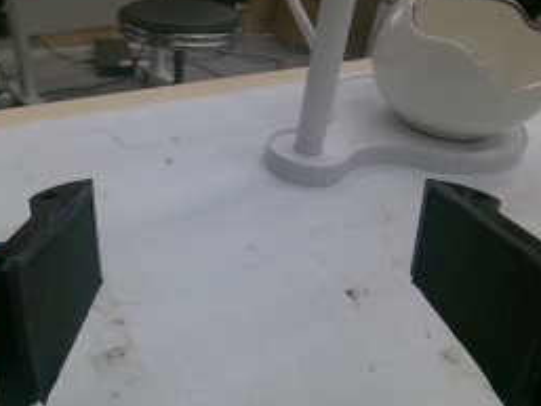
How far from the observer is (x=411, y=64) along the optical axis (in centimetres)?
33.5

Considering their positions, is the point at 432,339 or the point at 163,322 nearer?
the point at 163,322

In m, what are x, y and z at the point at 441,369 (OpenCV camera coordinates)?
(0.072, 0.071, 0.204)

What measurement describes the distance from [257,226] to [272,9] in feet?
8.619

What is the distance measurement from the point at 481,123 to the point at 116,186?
0.259 meters

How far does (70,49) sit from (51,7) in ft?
1.772

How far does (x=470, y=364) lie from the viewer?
0.209 metres

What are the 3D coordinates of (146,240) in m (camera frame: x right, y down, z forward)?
(-0.067, 0.020, 0.240)

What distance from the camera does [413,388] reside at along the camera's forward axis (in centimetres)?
19.4

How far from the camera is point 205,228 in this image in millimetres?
256

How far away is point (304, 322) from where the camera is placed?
21.2cm

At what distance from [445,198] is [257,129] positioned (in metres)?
0.283

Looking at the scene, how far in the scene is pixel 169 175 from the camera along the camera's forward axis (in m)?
0.296

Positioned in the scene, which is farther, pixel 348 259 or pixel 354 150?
pixel 354 150

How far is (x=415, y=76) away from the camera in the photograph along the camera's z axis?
33.6 centimetres

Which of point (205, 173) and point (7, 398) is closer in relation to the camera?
point (7, 398)

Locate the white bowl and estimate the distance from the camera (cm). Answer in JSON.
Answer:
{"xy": [470, 57], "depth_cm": 31.1}

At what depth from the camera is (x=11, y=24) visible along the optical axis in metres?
1.468
